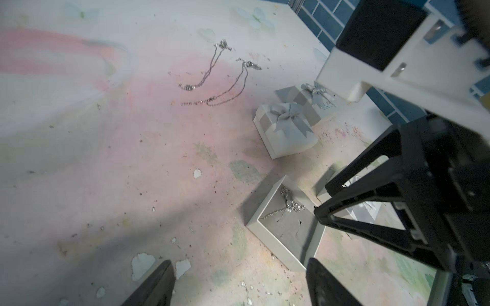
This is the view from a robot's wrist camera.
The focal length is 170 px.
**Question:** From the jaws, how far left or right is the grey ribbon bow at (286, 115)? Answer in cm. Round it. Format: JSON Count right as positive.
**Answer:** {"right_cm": 7}

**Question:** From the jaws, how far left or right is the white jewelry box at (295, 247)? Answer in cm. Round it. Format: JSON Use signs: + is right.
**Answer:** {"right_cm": 6}

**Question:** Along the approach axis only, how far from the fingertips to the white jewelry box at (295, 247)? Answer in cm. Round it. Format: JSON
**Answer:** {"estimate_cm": 7}

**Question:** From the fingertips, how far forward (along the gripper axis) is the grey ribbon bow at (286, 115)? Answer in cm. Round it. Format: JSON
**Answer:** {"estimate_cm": 18}

